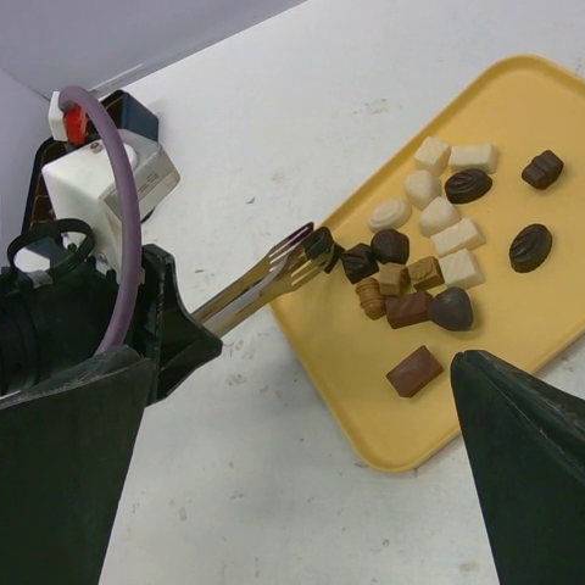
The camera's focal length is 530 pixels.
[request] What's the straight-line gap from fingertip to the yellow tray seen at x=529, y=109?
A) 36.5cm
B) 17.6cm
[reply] A)
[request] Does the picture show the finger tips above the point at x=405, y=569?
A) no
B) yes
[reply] B)
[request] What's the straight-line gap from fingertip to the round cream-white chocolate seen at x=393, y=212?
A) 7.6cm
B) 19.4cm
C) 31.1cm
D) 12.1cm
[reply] C)
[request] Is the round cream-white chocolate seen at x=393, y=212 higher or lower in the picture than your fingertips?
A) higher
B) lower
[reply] A)
